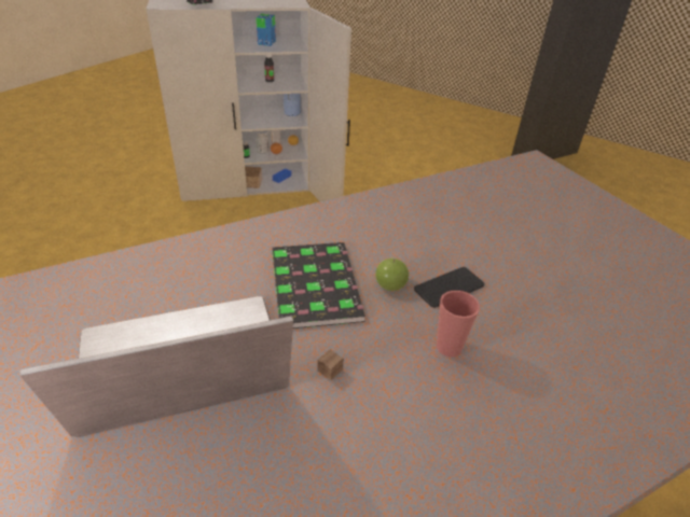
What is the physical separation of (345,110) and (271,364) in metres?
1.683

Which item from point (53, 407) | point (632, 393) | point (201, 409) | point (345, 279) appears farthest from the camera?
point (345, 279)

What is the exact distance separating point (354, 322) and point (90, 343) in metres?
0.491

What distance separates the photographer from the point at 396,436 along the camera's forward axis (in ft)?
2.707

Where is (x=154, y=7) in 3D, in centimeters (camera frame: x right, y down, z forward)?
(-80.9, -107.0, 217.9)

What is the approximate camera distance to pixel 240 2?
2.303 m

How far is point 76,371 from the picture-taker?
0.657 metres

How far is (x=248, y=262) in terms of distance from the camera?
1153mm

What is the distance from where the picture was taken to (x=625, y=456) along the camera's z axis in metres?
0.816

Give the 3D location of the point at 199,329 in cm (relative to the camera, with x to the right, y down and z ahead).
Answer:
(-27.5, 13.4, 97.3)

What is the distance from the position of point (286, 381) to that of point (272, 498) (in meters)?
0.188

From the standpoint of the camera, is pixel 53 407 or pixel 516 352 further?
pixel 516 352

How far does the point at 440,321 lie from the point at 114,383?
0.539m

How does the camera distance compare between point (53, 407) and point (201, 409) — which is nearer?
point (53, 407)

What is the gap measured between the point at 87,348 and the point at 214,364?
12.72 inches

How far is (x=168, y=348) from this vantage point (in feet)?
2.233

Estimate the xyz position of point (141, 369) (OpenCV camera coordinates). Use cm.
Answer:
(-27.8, 15.3, 70.2)

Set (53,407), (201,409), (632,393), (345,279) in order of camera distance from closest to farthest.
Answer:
1. (53,407)
2. (201,409)
3. (632,393)
4. (345,279)

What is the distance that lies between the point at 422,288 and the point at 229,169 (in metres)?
1.826

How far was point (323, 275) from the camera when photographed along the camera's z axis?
110.6cm

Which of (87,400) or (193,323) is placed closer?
(87,400)

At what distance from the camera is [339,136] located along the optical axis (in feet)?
7.805

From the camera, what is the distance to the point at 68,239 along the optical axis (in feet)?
7.964
